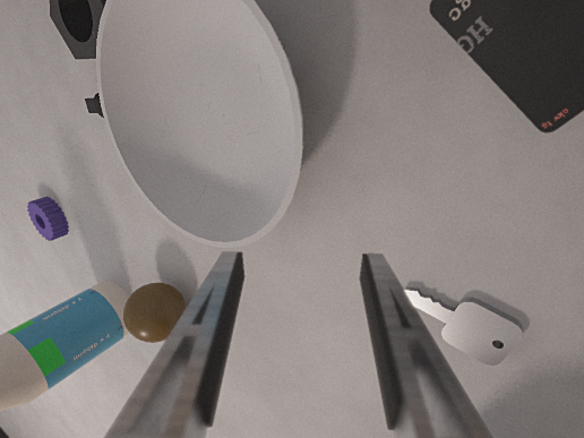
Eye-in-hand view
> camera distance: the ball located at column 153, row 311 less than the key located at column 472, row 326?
no
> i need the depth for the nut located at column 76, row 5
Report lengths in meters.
Maybe 0.184 meters.
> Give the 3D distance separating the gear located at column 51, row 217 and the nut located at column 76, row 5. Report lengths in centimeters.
The distance is about 18.0 centimeters.
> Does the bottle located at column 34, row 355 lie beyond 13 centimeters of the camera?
yes
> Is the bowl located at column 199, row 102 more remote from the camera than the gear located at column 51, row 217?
no
